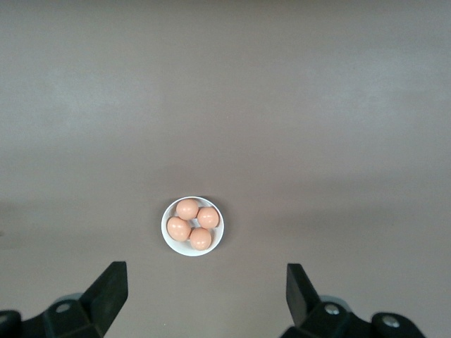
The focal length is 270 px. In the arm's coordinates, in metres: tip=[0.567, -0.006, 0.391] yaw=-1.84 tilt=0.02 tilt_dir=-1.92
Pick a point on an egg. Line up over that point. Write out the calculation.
Egg: pixel (201, 237)
Where the gripper would land: (215, 177)
Gap right in the image ≈ -0.028 m
Gap up in the image ≈ -0.107 m
Image right, in the arm's axes = (cos(yaw), sin(yaw)) = (cos(-1.84), sin(-1.84)) = (-0.266, -0.964)
Image up, in the arm's axes = (-sin(yaw), cos(yaw)) = (0.964, -0.266)
Move = gap right × image right + gap up × image up = -0.028 × (-0.266, -0.964) + (-0.107) × (0.964, -0.266) = (-0.096, 0.055) m
Target = tip + move = (0.567, -0.006) + (-0.096, 0.055) = (0.471, 0.049) m
Distance to move = √((-0.096)² + 0.055²) = 0.111 m
Lined up before moving (within 0.02 m)? 0.111 ≥ 0.02, so no
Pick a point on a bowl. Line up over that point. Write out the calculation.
Bowl: pixel (184, 248)
Where the gripper would land: (215, 177)
Gap right in the image ≈ -0.063 m
Gap up in the image ≈ -0.135 m
Image right, in the arm's axes = (cos(yaw), sin(yaw)) = (cos(-1.84), sin(-1.84)) = (-0.266, -0.964)
Image up, in the arm's axes = (-sin(yaw), cos(yaw)) = (0.964, -0.266)
Move = gap right × image right + gap up × image up = -0.063 × (-0.266, -0.964) + (-0.135) × (0.964, -0.266) = (-0.113, 0.097) m
Target = tip + move = (0.567, -0.006) + (-0.113, 0.097) = (0.454, 0.091) m
Distance to move = √((-0.113)² + 0.097²) = 0.149 m
Lined up before moving (within 0.02 m)? 0.149 ≥ 0.02, so no
